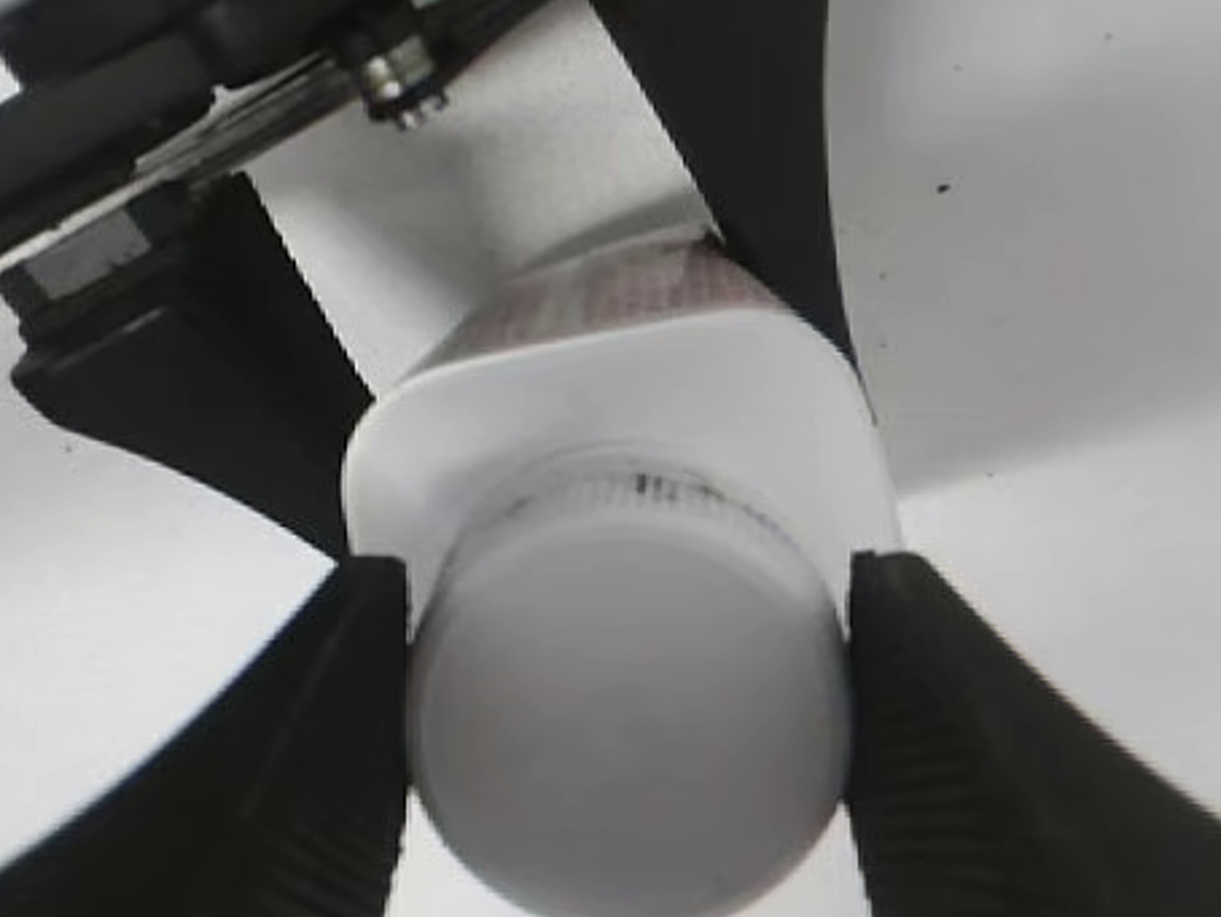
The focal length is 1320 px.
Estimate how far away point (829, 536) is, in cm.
12.4
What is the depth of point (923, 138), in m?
0.205
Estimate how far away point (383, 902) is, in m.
0.108
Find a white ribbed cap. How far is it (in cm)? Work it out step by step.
Pixel: (622, 713)
Edge pixels: (412, 696), (848, 696)
Size in the image = 848 - 412 = 436 px
Physical size ≈ 3.4 cm
Distance from the camera = focal length * physical size / size in the image = 1320 * 3.4 / 436 = 10.3 cm
